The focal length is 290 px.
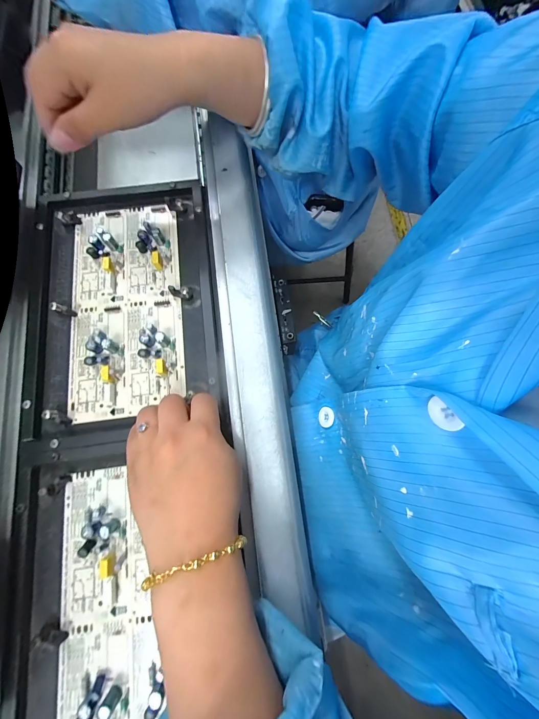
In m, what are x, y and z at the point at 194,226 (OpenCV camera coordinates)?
(-0.078, -0.138, 0.301)

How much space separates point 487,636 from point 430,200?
0.29m

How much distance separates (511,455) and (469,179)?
6.76 inches

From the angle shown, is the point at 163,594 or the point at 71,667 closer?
the point at 163,594

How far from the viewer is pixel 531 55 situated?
0.16 metres

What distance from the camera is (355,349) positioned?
25.2 cm

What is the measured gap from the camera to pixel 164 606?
14.7 cm

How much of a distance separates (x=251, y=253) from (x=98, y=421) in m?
0.21

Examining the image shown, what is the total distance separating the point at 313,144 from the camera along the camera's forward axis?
0.796 ft

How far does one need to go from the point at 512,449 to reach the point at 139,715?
0.30 m

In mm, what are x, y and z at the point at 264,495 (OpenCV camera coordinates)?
(-4, 108, 230)

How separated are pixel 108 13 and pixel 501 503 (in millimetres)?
428

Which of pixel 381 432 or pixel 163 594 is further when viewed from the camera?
pixel 381 432

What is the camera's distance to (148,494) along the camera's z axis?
174 mm

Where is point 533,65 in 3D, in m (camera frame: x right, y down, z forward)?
(0.145, -0.161, 0.158)

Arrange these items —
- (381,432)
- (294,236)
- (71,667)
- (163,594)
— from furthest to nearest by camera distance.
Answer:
(294,236) → (71,667) → (381,432) → (163,594)

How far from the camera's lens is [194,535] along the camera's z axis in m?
0.16

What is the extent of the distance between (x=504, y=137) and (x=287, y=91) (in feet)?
0.48

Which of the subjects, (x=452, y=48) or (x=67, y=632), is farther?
(x=67, y=632)

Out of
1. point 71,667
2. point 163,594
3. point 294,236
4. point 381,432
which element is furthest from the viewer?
point 294,236

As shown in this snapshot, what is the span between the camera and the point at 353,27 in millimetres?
228

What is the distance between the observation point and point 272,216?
59.8cm

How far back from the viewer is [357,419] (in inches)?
8.38
